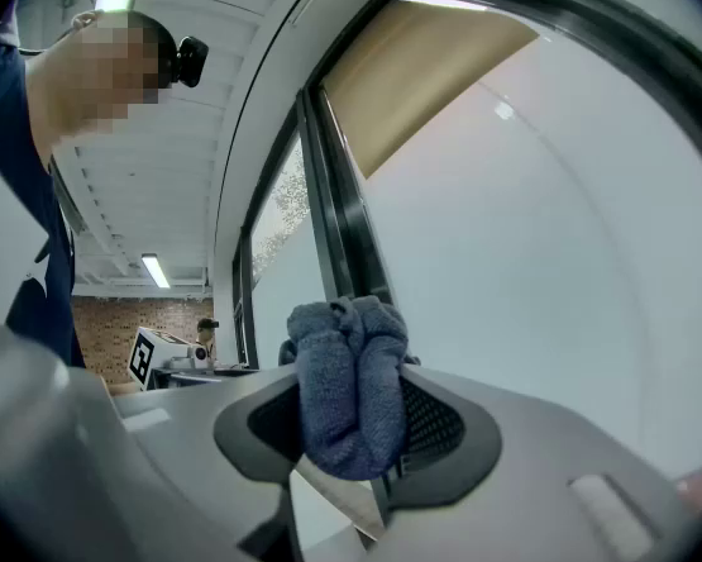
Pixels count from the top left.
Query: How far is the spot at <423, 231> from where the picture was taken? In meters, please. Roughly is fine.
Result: Depth: 0.37m.
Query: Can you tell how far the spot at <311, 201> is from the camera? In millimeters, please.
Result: I'd say 625mm.
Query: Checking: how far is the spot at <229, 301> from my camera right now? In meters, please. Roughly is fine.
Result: 2.51m or so.
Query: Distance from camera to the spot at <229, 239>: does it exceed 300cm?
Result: nope
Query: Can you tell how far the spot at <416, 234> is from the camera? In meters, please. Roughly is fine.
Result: About 0.38m.
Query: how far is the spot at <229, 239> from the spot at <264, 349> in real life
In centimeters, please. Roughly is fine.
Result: About 157cm.
